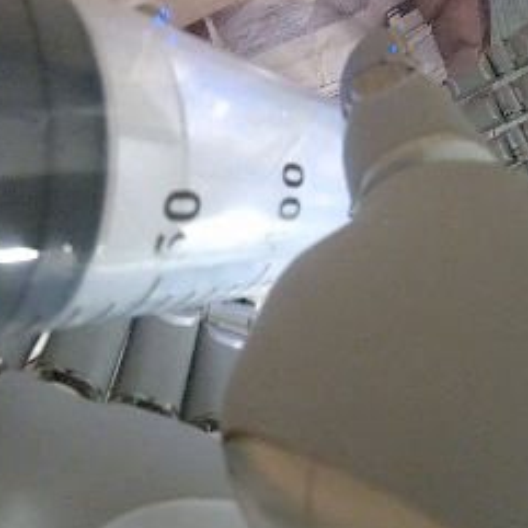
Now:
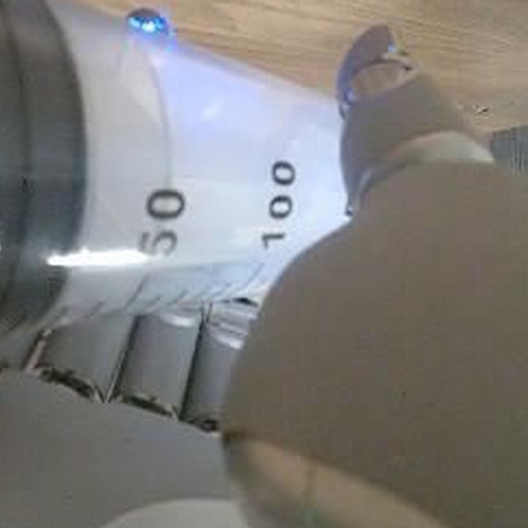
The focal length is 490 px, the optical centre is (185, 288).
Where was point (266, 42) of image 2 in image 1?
out of view
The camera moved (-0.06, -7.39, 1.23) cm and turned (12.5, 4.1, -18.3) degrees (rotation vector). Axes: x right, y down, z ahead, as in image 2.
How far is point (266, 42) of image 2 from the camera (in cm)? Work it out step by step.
In image 1: out of view, so can't triangulate
Estimated depth ≈ 28.2 cm
